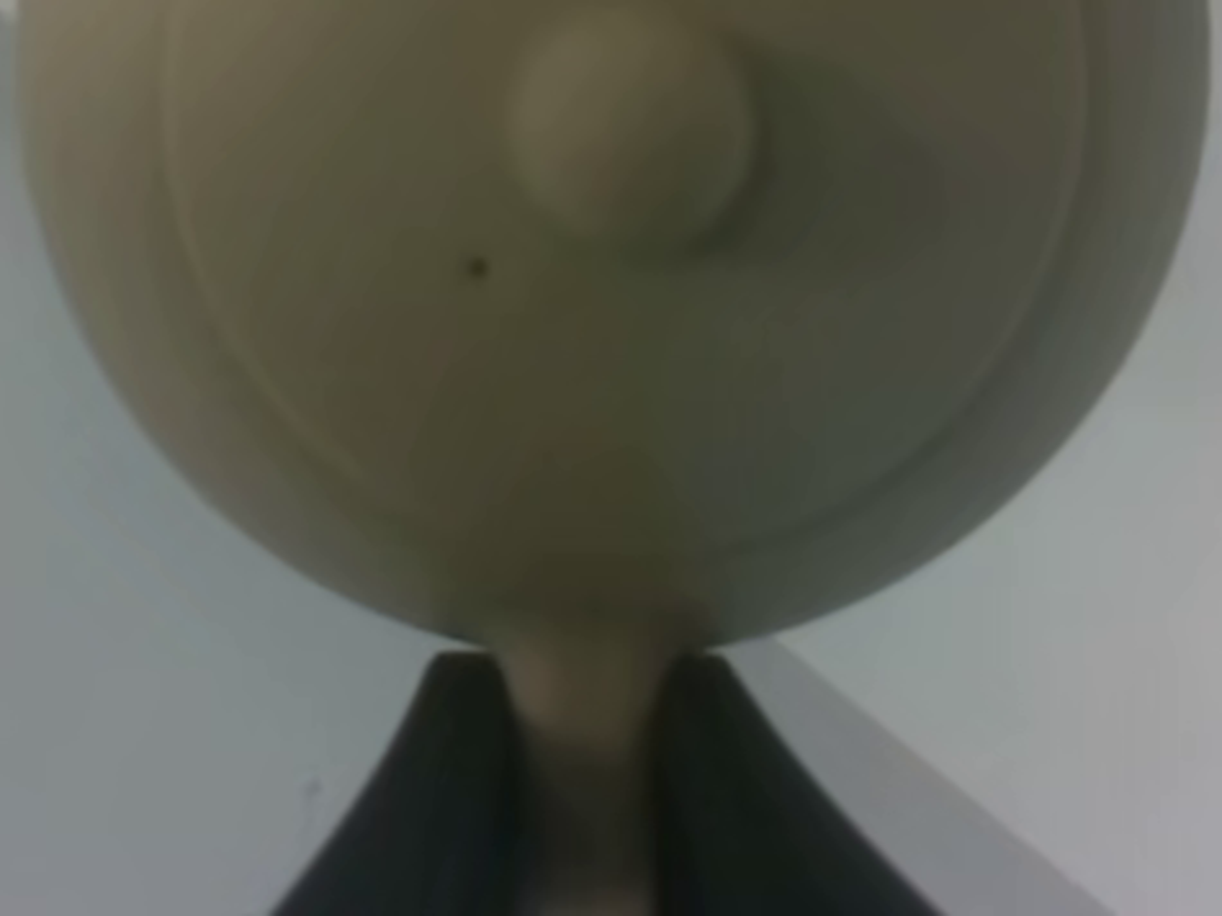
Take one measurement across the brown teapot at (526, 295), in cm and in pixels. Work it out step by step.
Physical span ≈ 7.5 cm
Opposite edges: (70, 295), (1156, 295)
Span in pixels = 1156 - 70 = 1086 px
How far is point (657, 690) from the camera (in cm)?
10.9
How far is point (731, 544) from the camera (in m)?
0.108
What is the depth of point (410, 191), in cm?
9.9
